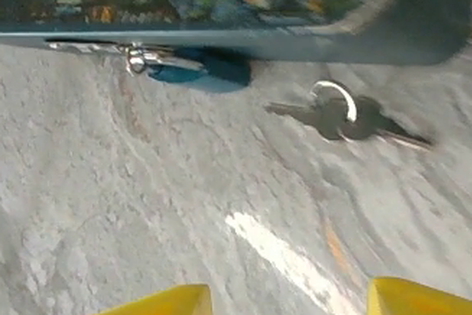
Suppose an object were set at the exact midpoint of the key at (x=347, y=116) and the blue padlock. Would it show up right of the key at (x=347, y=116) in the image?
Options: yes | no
no
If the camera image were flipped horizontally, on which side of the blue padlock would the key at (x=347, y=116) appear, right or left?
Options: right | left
left
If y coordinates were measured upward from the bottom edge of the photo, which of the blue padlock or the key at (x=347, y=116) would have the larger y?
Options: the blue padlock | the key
the blue padlock
